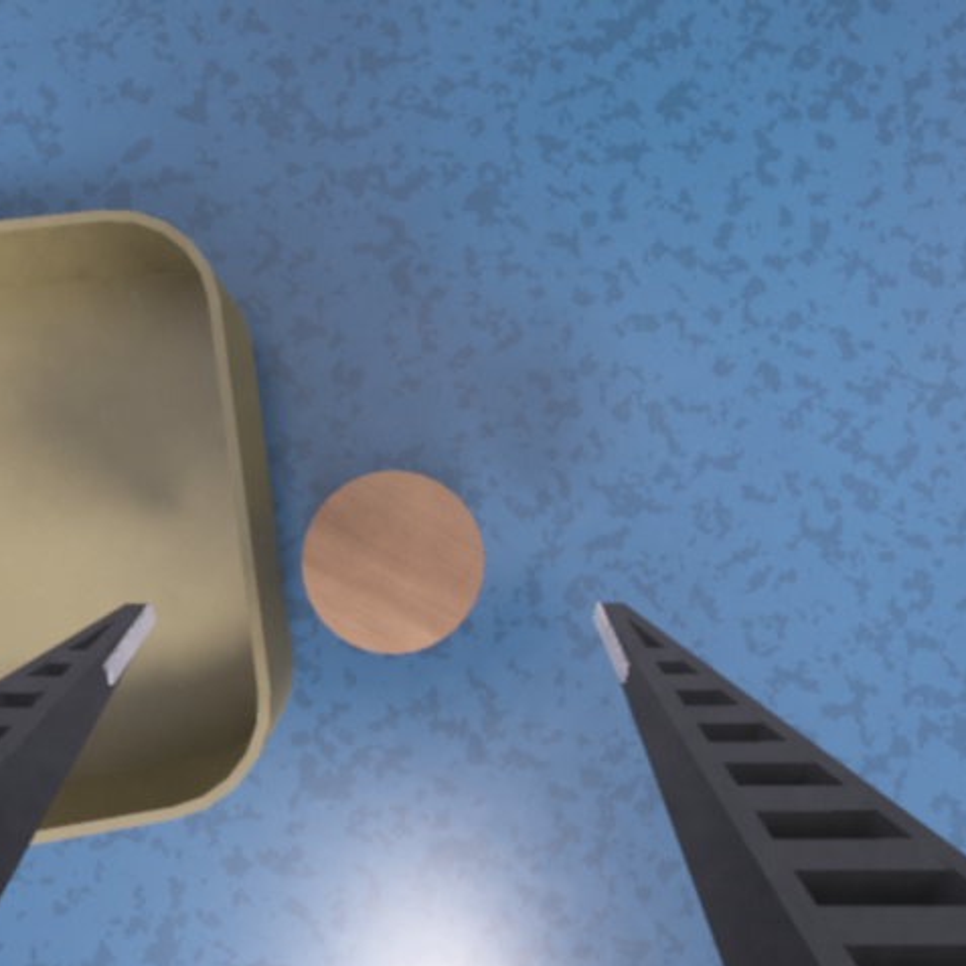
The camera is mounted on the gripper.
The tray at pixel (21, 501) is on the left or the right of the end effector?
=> left
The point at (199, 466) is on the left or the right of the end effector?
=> left
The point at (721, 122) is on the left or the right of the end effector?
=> right
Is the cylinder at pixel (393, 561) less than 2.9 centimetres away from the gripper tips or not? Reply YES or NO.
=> YES
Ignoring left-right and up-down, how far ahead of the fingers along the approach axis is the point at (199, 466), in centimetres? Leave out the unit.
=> 3.4
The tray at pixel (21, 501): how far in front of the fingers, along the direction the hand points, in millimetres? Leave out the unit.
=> 28
